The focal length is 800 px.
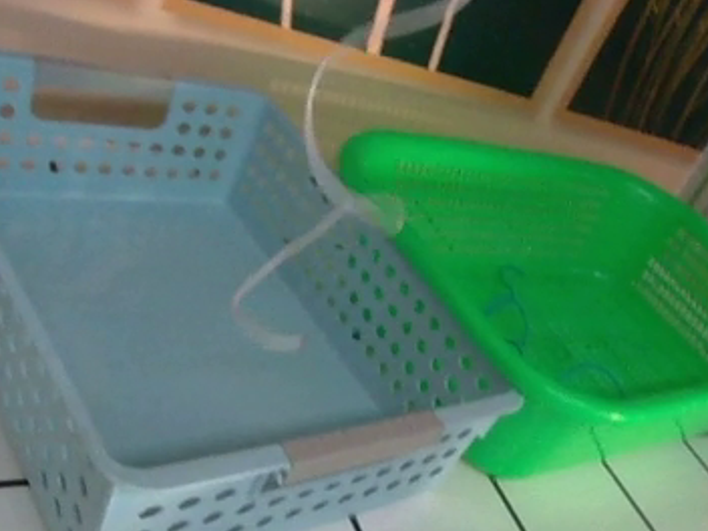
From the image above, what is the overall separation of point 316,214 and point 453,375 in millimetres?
146

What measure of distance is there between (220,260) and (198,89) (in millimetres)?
106

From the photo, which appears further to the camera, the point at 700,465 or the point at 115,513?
the point at 700,465

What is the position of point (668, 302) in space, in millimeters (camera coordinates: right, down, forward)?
(281, 32, 684)

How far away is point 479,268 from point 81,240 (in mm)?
296

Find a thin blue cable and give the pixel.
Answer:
(532, 322)

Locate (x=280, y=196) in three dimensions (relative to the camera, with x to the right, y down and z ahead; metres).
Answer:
(-0.046, -0.043, 0.529)

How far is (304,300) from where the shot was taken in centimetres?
50.6

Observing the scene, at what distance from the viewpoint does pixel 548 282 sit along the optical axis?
0.671 meters

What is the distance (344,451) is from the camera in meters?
0.306

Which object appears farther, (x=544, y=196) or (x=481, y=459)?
(x=544, y=196)

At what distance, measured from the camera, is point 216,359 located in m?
0.441

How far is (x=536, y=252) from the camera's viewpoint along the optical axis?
673 millimetres

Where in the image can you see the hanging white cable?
(288, 246)

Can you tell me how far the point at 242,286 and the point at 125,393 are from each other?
12.2 centimetres

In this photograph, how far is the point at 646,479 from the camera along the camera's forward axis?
50.1 cm

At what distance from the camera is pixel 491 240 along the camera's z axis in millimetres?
636

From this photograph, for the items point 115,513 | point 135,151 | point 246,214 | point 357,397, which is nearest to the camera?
point 115,513

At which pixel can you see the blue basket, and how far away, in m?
(222, 507), 0.307 m

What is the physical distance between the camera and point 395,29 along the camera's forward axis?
0.618 metres
